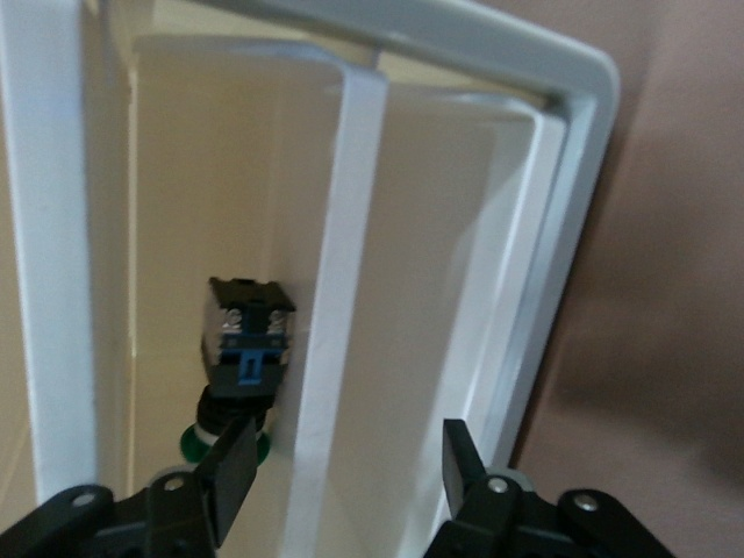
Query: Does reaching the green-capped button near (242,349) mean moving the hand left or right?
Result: left
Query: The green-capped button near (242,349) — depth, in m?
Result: 0.174
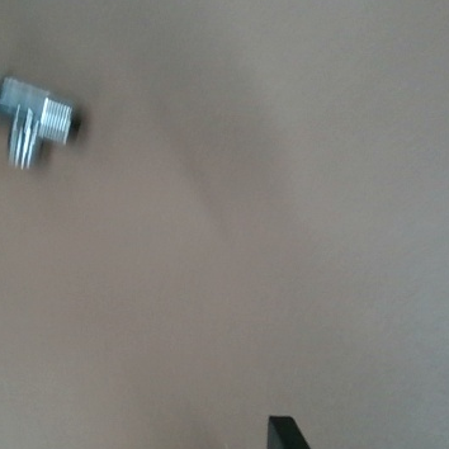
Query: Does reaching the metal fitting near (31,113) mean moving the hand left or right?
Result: left
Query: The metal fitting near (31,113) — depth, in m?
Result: 0.268
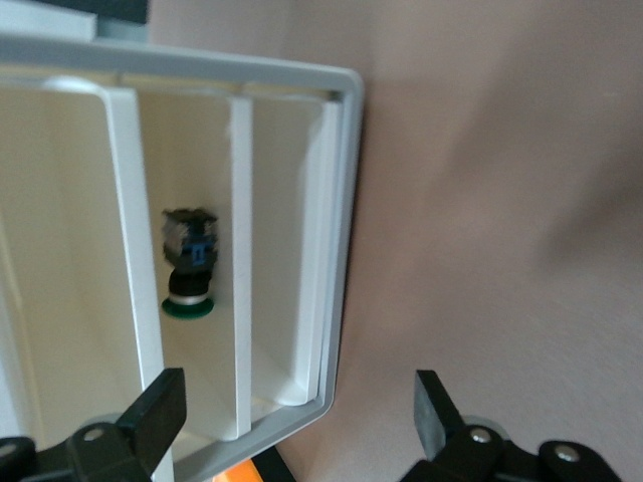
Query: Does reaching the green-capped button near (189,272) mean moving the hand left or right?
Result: left
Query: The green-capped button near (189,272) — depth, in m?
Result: 0.280
